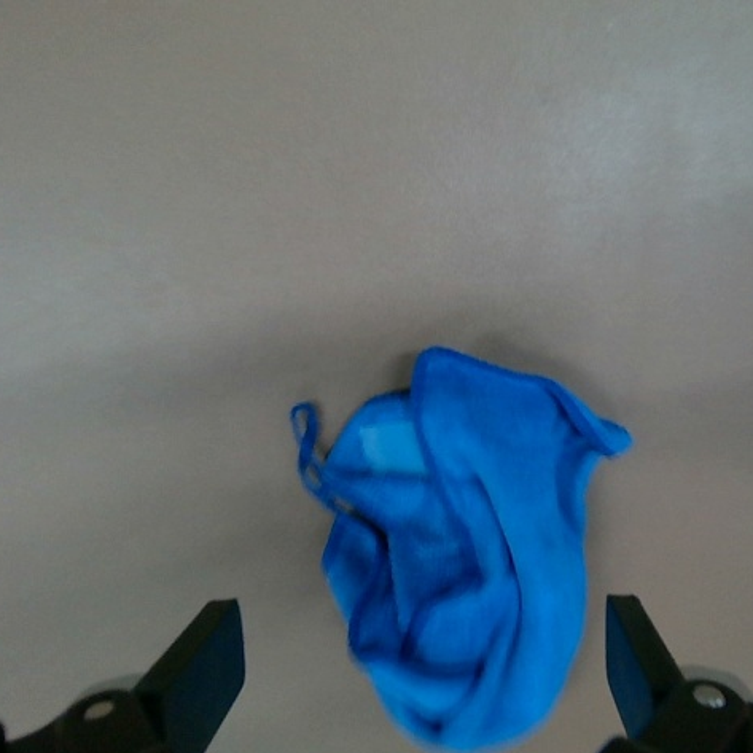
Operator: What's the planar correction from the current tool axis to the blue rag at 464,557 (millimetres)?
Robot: 11 millimetres to the right / 26 millimetres down
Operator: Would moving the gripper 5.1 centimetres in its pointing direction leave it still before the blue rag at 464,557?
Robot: yes
